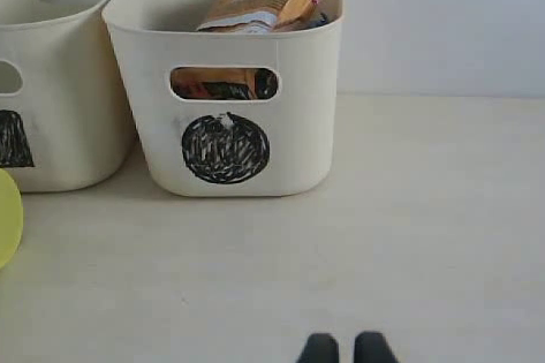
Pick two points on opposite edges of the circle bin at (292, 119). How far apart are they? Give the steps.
Physical size: about 15.5 cm
Edges: (126, 82), (335, 82)
Size in the image = 335 - 126 = 209 px
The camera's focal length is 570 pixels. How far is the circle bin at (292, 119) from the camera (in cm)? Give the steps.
Depth = focal length * physical size / size in the image = 570 * 15.5 / 209 = 42.3 cm
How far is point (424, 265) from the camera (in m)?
0.42
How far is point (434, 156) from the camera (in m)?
0.56
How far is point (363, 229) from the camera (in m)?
0.45
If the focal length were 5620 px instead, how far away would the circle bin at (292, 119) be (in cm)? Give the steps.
Depth = focal length * physical size / size in the image = 5620 * 15.5 / 209 = 416.8 cm
